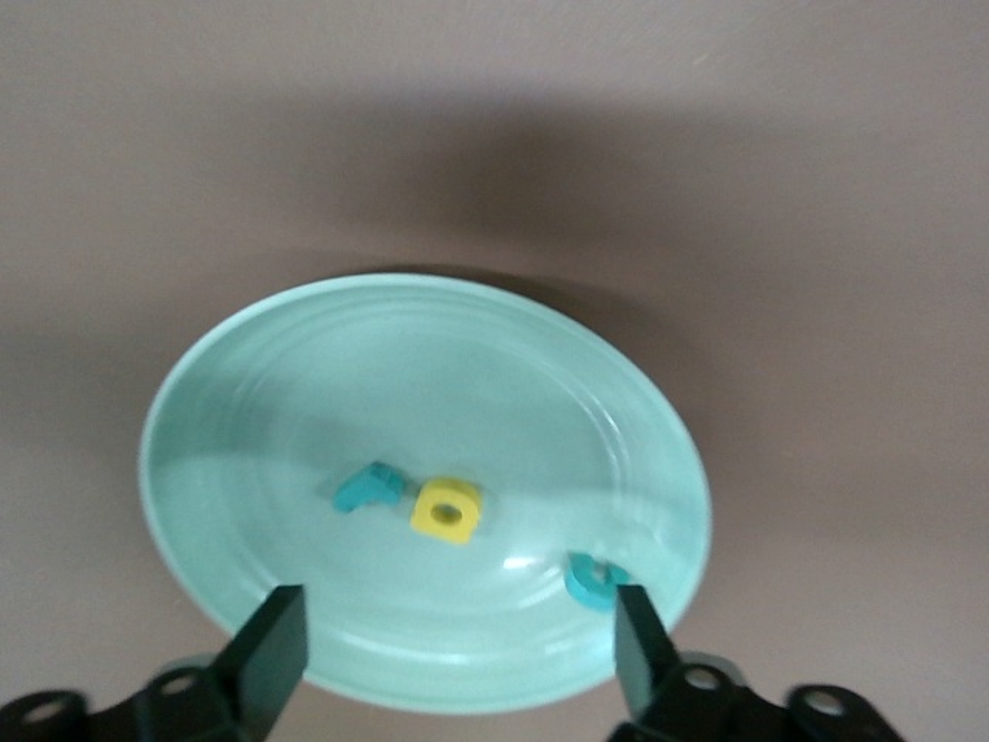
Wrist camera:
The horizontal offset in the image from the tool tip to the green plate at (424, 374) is 0.6 inches to the left.
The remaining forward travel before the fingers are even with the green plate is 1.7 inches.
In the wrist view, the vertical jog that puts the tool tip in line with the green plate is 2.3 inches up.
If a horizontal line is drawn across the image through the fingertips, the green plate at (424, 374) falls above it.
